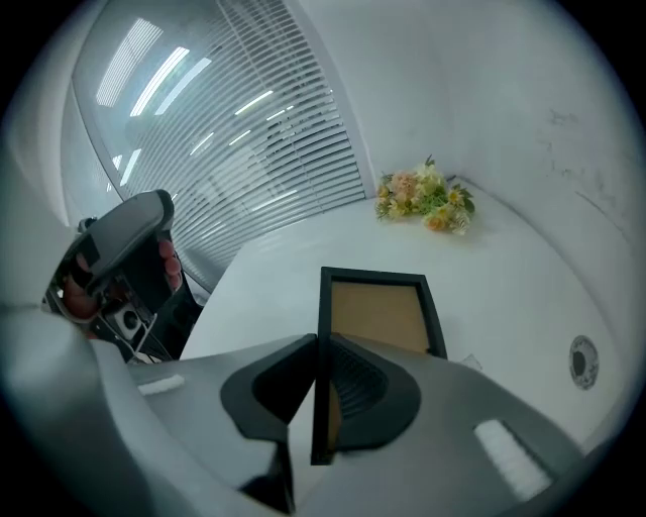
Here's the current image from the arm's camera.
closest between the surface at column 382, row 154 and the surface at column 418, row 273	The surface at column 418, row 273
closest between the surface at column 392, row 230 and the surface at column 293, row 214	The surface at column 392, row 230
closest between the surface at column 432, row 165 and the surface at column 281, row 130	The surface at column 432, row 165
